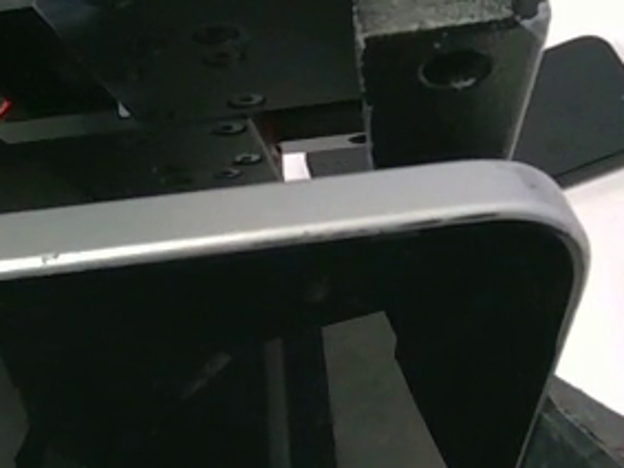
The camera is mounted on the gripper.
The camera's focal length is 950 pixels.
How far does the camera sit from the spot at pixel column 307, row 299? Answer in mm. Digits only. 92
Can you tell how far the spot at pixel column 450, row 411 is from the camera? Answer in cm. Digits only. 10.9
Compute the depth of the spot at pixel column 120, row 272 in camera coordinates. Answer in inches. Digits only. 3.3
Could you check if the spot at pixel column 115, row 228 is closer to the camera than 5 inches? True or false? True
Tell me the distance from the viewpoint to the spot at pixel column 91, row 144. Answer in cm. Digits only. 15.9
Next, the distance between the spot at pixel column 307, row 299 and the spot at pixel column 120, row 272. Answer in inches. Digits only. 0.7
